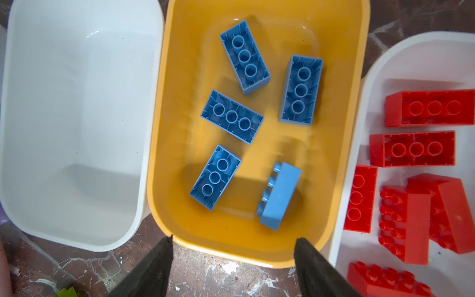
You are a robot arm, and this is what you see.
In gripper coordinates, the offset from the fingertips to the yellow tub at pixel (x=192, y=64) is 41 mm to the left, 82 mm up and 150 mm forward.
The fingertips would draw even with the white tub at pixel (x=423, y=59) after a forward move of 94 mm.
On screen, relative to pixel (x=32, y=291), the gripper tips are higher.
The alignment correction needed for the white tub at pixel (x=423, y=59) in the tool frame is 164 mm to the right and 88 mm up.
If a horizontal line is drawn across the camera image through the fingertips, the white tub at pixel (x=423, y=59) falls above it.
